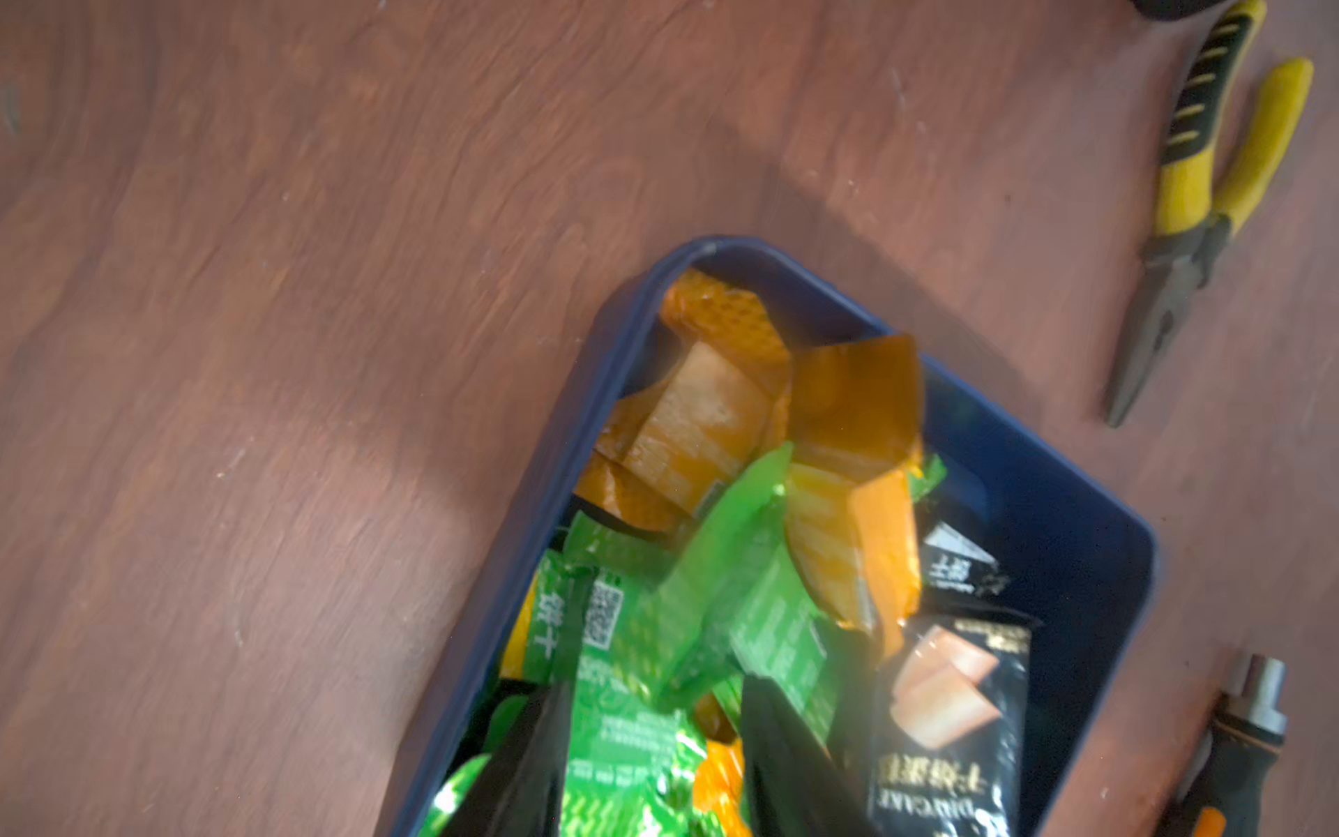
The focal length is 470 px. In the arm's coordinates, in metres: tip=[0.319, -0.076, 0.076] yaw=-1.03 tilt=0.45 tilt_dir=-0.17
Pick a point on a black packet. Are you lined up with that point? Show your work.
Black packet: at (946, 757)
Where the gripper would land: (629, 619)
Gap right in the picture ~ 0.086 m
Gap up in the picture ~ -0.043 m
Picture right, in the arm's axes = (cos(yaw), sin(yaw)) = (cos(-1.03), sin(-1.03)) = (0.515, -0.857)
Picture up, in the arm's axes = (-sin(yaw), cos(yaw)) = (0.857, 0.515)
Move = gap right * picture right + gap up * picture up = 0.086 * (0.515, -0.857) + (-0.043) * (0.857, 0.515) = (0.007, -0.096) m
Target = tip + move = (0.319, -0.076) + (0.007, -0.096) = (0.326, -0.172) m
Distance to move = sqrt(0.007**2 + (-0.096)**2) = 0.096 m
Lined up (within 0.02 m)? 0.096 >= 0.02, so no
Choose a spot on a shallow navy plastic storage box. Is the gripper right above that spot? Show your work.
Shallow navy plastic storage box: at (1076, 550)
Where the gripper would land: (629, 619)
Gap right in the picture ~ 0.159 m
Gap up in the picture ~ 0.000 m
Picture right, in the arm's axes = (cos(yaw), sin(yaw)) = (cos(-1.03), sin(-1.03)) = (0.515, -0.857)
Picture up, in the arm's axes = (-sin(yaw), cos(yaw)) = (0.857, 0.515)
Move = gap right * picture right + gap up * picture up = 0.159 * (0.515, -0.857) + 0.000 * (0.857, 0.515) = (0.082, -0.136) m
Target = tip + move = (0.319, -0.076) + (0.082, -0.136) = (0.401, -0.212) m
Distance to move = sqrt(0.082**2 + (-0.136)**2) = 0.159 m
Lined up (within 0.02 m)? 0.159 >= 0.02, so no
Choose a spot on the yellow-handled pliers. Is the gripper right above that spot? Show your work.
Yellow-handled pliers: at (1201, 213)
Where the gripper would land: (629, 619)
Gap right in the picture ~ 0.250 m
Gap up in the picture ~ 0.118 m
Picture right, in the arm's axes = (cos(yaw), sin(yaw)) = (cos(-1.03), sin(-1.03)) = (0.515, -0.857)
Picture up, in the arm's axes = (-sin(yaw), cos(yaw)) = (0.857, 0.515)
Move = gap right * picture right + gap up * picture up = 0.250 * (0.515, -0.857) + 0.118 * (0.857, 0.515) = (0.230, -0.153) m
Target = tip + move = (0.319, -0.076) + (0.230, -0.153) = (0.549, -0.229) m
Distance to move = sqrt(0.230**2 + (-0.153)**2) = 0.276 m
Lined up (within 0.02 m)? 0.276 >= 0.02, so no
